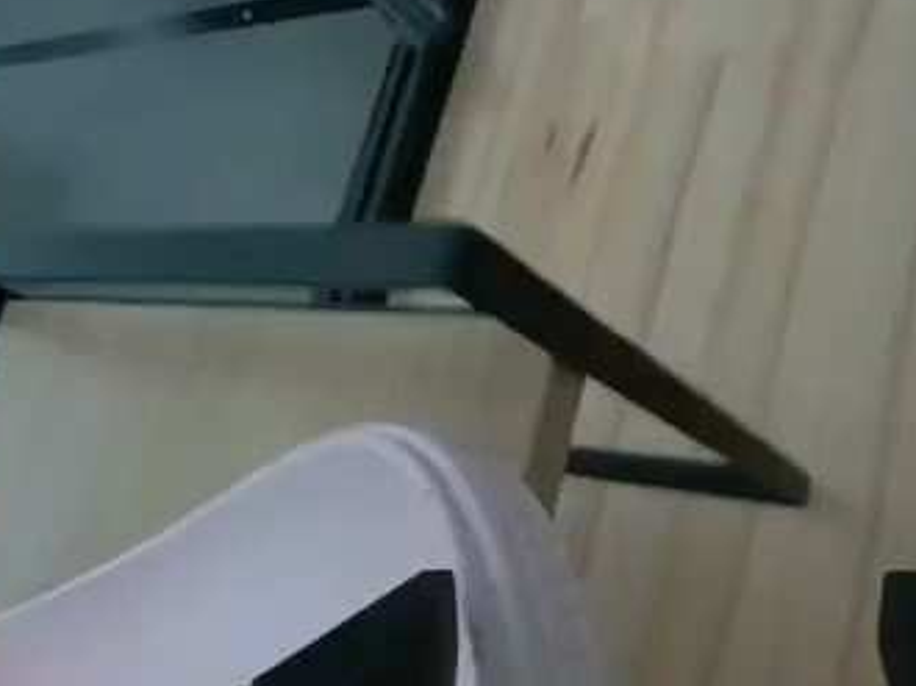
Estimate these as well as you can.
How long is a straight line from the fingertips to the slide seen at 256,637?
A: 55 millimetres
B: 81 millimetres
B
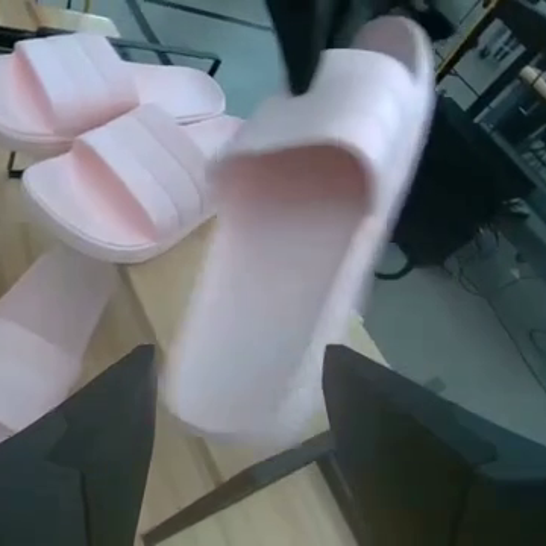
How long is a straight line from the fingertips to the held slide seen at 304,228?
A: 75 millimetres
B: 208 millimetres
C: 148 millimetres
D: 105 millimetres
C
